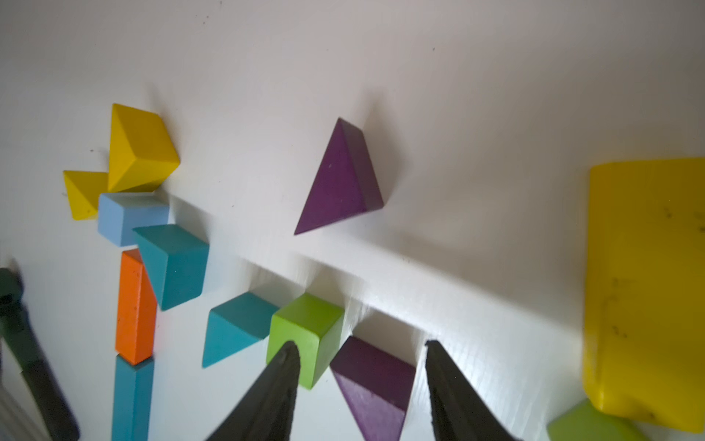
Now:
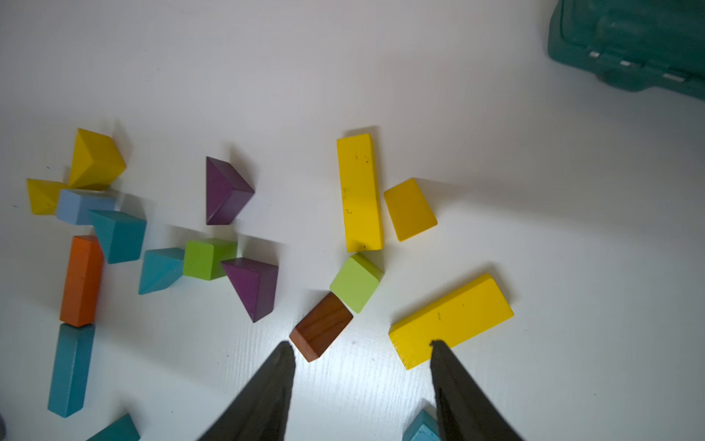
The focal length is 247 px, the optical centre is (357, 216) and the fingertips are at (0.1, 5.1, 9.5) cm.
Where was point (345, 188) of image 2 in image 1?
[619, 281]
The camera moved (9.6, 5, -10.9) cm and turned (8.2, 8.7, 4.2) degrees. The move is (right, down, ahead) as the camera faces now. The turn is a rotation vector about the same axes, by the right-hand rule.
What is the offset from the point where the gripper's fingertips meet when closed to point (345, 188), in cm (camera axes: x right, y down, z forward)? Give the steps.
Same point in image 1: (619, 281)
Lens distortion: small
Without the rotation = (619, 281) rotated by (-8.2, -8.7, -4.2) degrees = (563, 292)
Disparity in x = 563 - 345 = 218 px
Pixels from centre = 563 - 357 = 206 px
Depth = (focal length × move right - pixels from centre × move ahead) / disparity = (247 × 9.6 - 206 × (-10.9)) / 218 = (2371.2 - (-2245.4)) / 218 = 4616.6 / 218 = 21.2 cm
Right of the camera ≈ -1.0 cm
Down from the camera ≈ -2.2 cm
From the fingertips = (right, down, depth) - fingertips = (-1.0, -2.2, 21.2) - (0.1, 5.1, 9.5) = (-1.1, -7.3, 11.7) cm
Between the fingers? no
